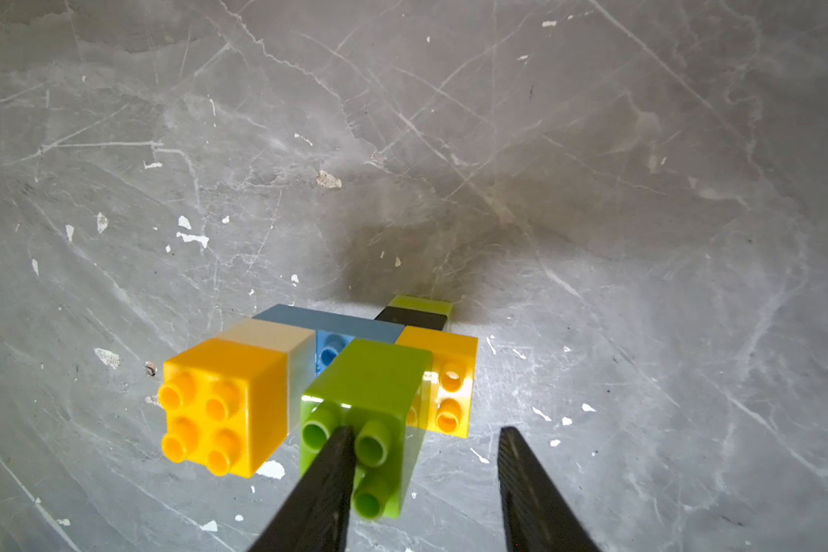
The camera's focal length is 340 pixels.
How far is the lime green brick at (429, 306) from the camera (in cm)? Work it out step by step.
True size ≈ 3.3 cm
Opposite edges: (393, 298), (451, 311)
Size in pixels = sqrt((451 - 393)^2 + (311 - 298)^2) = 59 px
Distance from the camera = focal length * true size / size in pixels = 340 * 3.3 / 59 = 19.0 cm
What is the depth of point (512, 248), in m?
0.176
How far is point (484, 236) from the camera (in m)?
0.178
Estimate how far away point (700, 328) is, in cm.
16.3
